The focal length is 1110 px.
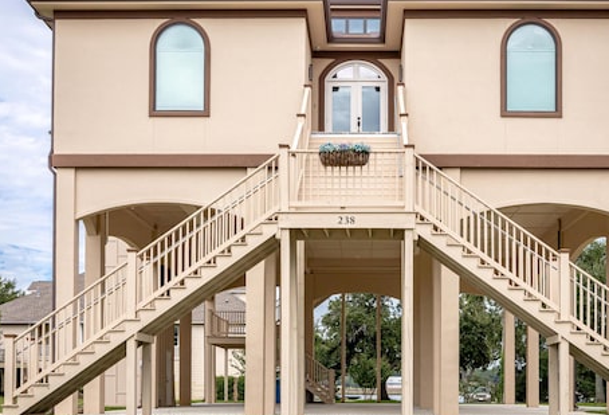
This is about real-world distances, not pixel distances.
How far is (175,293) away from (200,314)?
1647 inches

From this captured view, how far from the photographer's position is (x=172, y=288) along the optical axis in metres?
19.5

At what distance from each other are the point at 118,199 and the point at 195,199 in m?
1.65

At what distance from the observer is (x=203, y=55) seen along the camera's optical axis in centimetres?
2436

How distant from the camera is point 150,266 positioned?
19070 millimetres

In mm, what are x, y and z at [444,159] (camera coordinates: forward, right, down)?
(23722, 2997, -1033)

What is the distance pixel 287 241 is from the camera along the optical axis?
61.4ft

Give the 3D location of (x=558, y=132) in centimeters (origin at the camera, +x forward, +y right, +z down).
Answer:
(2378, 547, -162)

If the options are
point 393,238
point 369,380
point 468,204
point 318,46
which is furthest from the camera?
point 369,380

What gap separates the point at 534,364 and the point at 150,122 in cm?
1375

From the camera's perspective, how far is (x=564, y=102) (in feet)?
78.3

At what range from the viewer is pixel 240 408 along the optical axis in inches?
1095

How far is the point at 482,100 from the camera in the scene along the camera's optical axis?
78.8 ft

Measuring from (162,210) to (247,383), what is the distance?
20.5 feet

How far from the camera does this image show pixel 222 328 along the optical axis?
34.9m

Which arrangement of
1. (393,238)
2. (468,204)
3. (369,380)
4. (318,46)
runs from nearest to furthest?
(393,238)
(468,204)
(318,46)
(369,380)

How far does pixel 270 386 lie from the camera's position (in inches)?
906

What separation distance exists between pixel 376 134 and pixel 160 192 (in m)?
5.04

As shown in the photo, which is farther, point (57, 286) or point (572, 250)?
point (572, 250)

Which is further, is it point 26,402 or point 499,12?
point 499,12

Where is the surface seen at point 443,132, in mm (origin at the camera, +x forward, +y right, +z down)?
(23954, 2998, -1622)

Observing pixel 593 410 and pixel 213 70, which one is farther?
pixel 593 410

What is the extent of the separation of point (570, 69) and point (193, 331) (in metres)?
41.0
